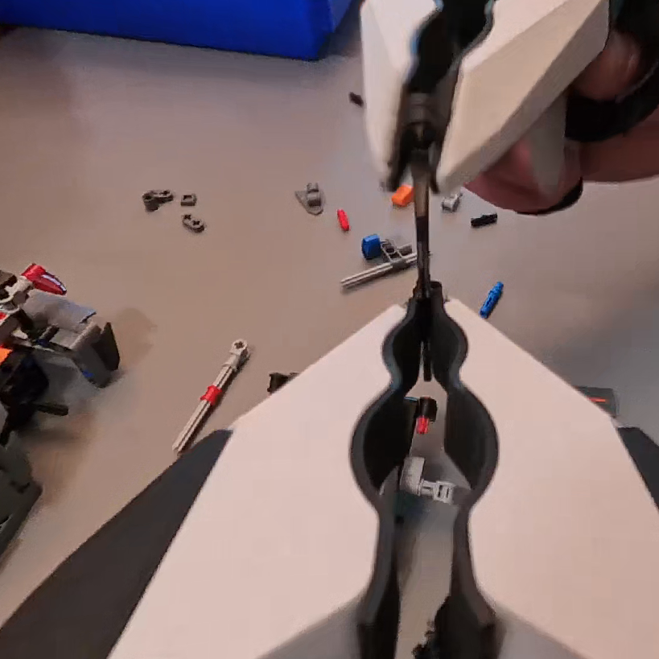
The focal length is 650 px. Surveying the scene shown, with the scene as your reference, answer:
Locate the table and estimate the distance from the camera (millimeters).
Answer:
(73, 142), 459 millimeters

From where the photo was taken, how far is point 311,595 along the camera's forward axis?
70mm

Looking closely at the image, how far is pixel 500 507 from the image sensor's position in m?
0.078

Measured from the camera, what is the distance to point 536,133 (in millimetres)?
166

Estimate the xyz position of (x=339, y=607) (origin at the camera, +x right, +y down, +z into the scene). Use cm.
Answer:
(0.2, 3.0, 6.8)

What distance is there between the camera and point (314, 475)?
0.087 metres

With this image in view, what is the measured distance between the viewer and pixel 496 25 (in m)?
0.147

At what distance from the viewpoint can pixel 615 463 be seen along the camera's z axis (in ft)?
0.270

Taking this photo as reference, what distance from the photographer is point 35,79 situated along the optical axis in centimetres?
51.5

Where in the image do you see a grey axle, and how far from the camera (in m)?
(211, 393), 0.309 m

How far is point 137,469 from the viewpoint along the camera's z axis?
0.295 metres
